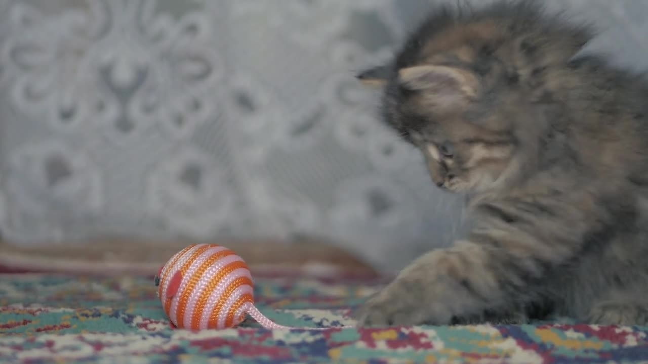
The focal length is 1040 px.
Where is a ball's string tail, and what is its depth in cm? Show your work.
Pixel: (274, 325)
Edges: (245, 311), (352, 326)
Span in pixels = sqrt((352 - 245)**2 + (326 - 311)**2) = 108 px
Physical span ~ 5.2 cm
Depth = focal length * physical span / span in pixels = 1040 * 5.2 / 108 = 50.1 cm
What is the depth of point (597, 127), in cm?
54.4
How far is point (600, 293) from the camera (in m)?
0.557
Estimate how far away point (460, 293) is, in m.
0.506
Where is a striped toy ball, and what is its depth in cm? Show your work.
Pixel: (205, 287)
Edges: (156, 282), (252, 290)
Span in pixels = sqrt((252 - 156)**2 + (290 - 282)**2) = 96 px
Physical span ~ 4.6 cm
Depth = focal length * physical span / span in pixels = 1040 * 4.6 / 96 = 49.8 cm
